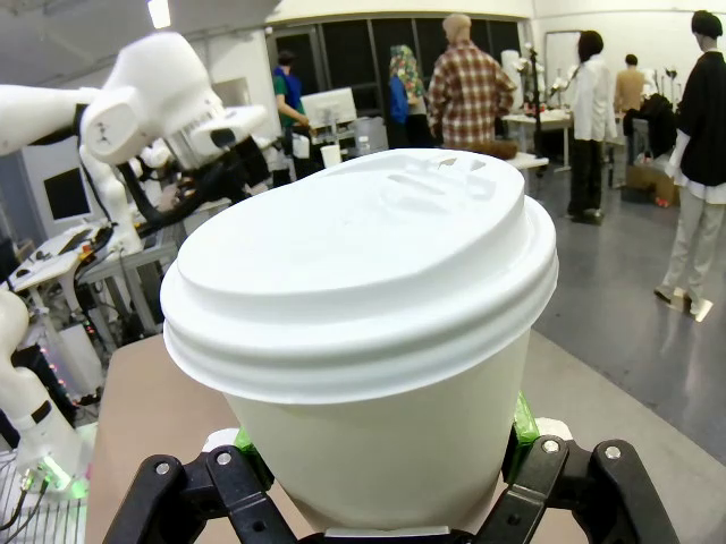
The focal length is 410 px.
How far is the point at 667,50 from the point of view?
138.35 inches

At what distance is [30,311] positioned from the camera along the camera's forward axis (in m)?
1.76

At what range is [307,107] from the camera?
4.39 m

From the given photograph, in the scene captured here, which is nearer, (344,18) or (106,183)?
(106,183)

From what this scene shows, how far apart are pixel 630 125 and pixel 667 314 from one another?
2508 millimetres

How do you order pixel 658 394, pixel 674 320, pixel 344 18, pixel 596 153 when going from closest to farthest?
pixel 658 394 < pixel 674 320 < pixel 596 153 < pixel 344 18

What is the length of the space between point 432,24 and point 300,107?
3.65 metres

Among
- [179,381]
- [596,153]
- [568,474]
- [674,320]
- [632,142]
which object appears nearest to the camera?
[568,474]

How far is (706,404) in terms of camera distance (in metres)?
1.34

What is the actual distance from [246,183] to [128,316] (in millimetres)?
2341

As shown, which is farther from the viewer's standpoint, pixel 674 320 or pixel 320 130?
pixel 320 130

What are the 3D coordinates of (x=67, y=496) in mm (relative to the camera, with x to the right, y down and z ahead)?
(-612, 447, 606)

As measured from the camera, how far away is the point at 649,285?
7.613ft

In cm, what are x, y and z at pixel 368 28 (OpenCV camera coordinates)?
(7.2, -394.5, 561.1)

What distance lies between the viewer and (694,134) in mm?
1546

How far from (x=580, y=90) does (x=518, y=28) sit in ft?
13.73

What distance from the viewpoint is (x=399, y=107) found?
4076 mm

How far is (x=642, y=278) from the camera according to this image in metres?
2.40

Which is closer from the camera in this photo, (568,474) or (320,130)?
(568,474)

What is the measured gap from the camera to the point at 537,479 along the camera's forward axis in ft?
0.27

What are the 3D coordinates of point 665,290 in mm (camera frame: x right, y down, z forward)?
(1929, 61, 2137)

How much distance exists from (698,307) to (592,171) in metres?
1.71

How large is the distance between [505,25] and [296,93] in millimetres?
4344
